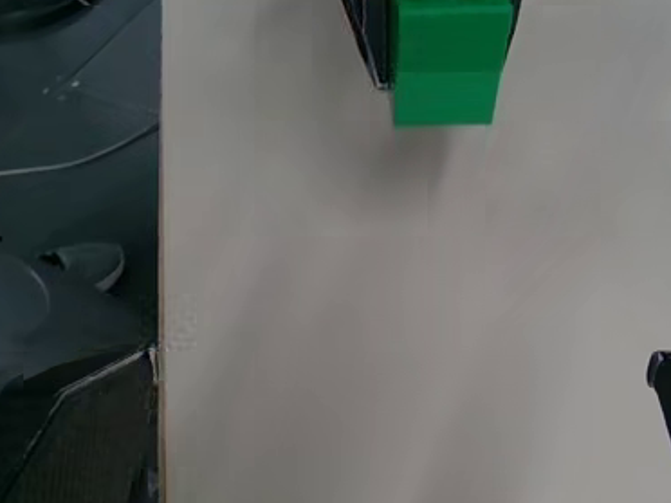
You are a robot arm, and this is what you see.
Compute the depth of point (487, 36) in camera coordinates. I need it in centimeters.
19.1
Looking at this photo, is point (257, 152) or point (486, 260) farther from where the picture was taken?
point (257, 152)
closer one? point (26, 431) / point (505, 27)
point (26, 431)
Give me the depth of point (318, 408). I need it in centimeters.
20.5
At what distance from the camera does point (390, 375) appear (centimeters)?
21.1
